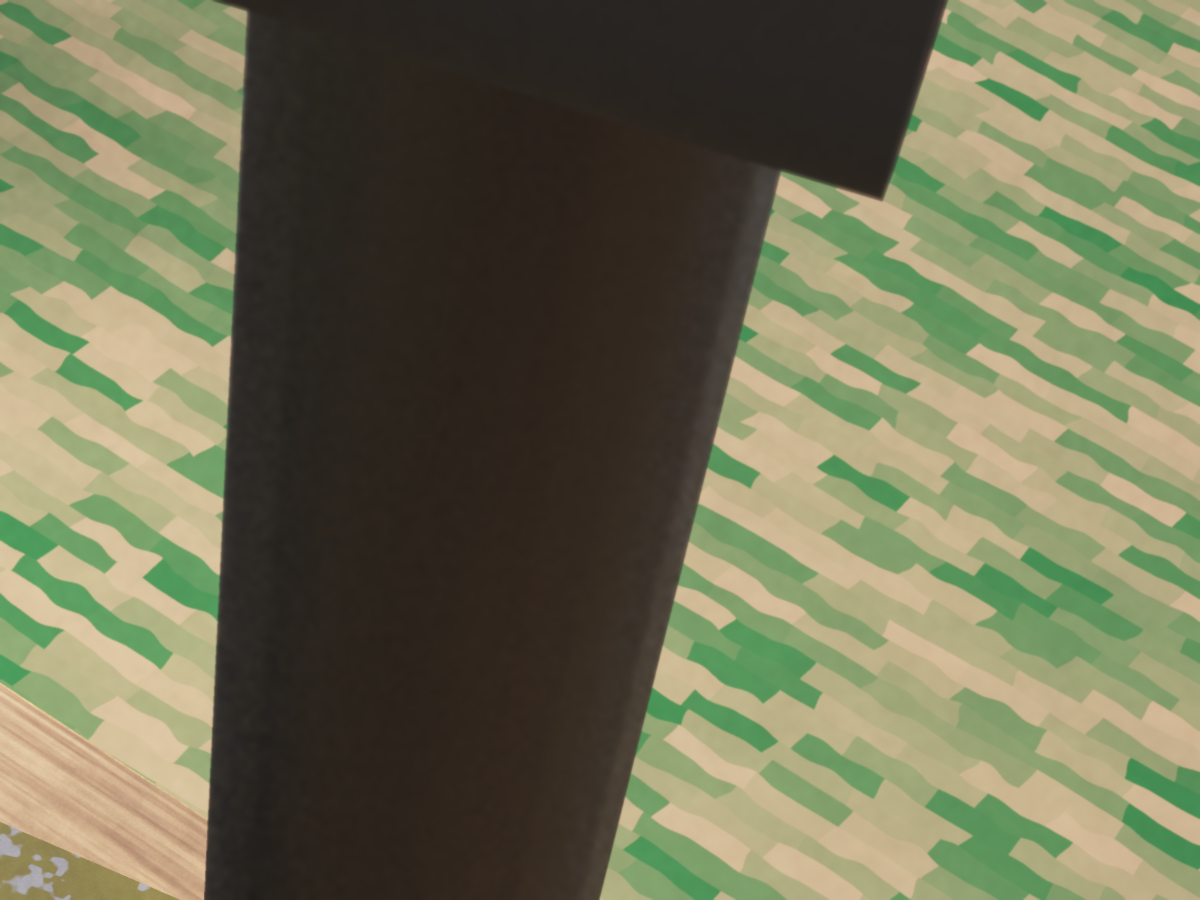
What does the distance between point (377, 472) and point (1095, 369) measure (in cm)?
201.1

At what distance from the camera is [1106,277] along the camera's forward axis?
2.371 metres

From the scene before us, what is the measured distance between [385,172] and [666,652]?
1.757 meters

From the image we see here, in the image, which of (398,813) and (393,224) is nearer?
(393,224)

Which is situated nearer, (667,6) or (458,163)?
(667,6)

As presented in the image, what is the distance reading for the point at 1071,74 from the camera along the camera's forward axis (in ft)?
8.340

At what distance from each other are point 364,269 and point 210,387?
6.067 feet

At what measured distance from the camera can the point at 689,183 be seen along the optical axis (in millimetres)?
286

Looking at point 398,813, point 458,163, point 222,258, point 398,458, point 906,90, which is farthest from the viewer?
point 222,258

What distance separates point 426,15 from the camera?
25.5cm

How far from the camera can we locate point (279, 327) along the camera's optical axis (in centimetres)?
31.1

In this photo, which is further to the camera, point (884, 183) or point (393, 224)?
point (393, 224)

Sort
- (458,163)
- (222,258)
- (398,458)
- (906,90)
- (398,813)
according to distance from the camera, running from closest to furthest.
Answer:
(906,90), (458,163), (398,458), (398,813), (222,258)

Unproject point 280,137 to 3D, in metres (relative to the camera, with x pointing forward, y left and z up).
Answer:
(0.292, 0.026, 0.026)

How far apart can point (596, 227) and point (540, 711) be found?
79mm

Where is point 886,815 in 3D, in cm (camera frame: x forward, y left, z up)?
(196.9, -16.0, -20.4)

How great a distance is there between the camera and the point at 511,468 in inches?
12.30

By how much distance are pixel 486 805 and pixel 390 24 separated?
0.125 m

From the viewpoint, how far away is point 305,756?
1.194 ft

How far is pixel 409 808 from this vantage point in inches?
14.34

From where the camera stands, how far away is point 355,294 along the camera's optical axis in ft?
0.978

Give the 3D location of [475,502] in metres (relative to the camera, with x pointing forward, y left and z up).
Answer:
(0.317, 0.011, -0.005)

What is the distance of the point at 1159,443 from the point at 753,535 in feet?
0.989
